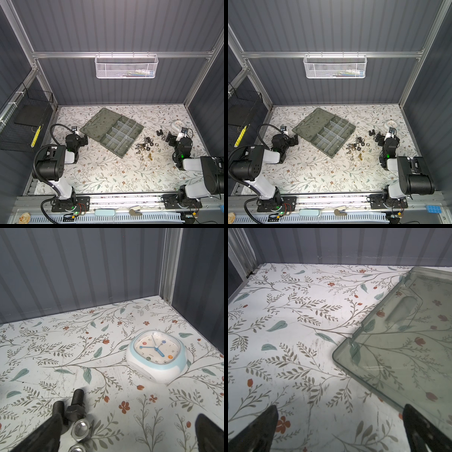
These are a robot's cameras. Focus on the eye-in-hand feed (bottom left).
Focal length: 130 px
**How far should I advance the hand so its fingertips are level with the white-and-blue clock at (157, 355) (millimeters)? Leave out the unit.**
132

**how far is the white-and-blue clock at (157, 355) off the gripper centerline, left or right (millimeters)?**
right: 51

